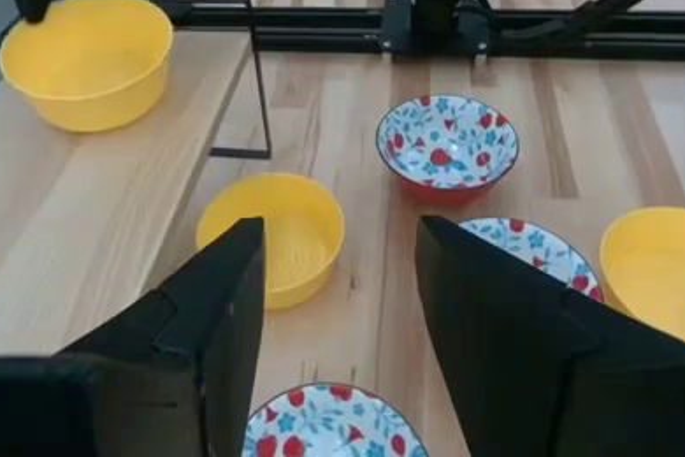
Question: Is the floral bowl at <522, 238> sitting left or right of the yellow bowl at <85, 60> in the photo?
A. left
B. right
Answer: B. right

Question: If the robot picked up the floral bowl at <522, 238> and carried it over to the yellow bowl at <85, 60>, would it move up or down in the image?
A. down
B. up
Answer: B. up

